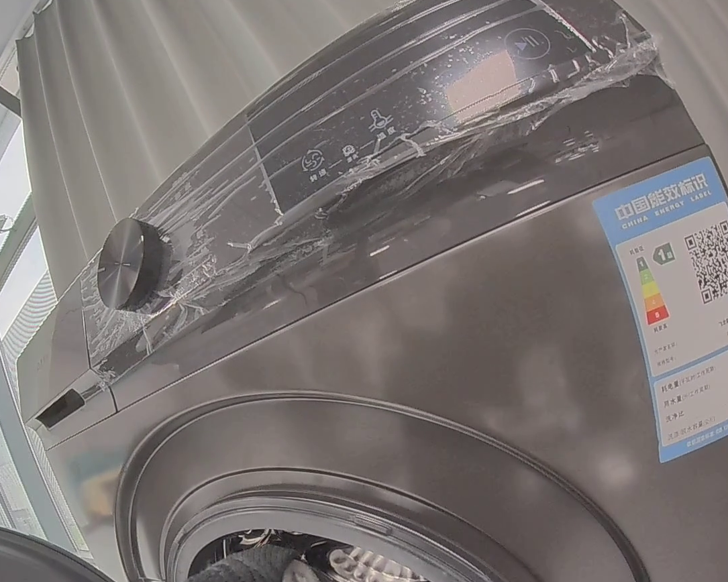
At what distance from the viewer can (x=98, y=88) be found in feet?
2.86

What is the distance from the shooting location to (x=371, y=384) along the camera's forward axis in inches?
6.04

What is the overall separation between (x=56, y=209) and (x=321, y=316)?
1.27 meters

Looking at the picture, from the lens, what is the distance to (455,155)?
0.453 feet

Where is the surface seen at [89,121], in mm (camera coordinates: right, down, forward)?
(-818, -611, 873)

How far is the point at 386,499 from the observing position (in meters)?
0.16

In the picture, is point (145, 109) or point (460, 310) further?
point (145, 109)

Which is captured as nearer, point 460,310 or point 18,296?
point 460,310

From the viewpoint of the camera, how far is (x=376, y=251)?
0.494ft

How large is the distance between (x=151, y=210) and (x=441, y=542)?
254mm

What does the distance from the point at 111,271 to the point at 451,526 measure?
24.6 centimetres

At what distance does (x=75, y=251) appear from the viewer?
0.86 m

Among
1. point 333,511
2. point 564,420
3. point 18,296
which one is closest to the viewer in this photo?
point 564,420

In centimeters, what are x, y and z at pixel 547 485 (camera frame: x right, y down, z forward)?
(8.4, 7.7, 13.2)

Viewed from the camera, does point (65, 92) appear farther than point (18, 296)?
No

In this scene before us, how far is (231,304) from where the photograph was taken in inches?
6.65

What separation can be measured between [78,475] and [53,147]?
1297 millimetres

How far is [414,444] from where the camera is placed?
0.15 m

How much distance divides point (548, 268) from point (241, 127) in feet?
0.52

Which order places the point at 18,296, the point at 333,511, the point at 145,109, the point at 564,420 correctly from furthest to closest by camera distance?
the point at 18,296, the point at 145,109, the point at 333,511, the point at 564,420

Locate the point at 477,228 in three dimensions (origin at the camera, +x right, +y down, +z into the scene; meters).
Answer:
(0.044, -0.025, 0.141)

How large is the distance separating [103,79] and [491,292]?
1325 mm

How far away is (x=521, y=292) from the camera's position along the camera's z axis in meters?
0.14
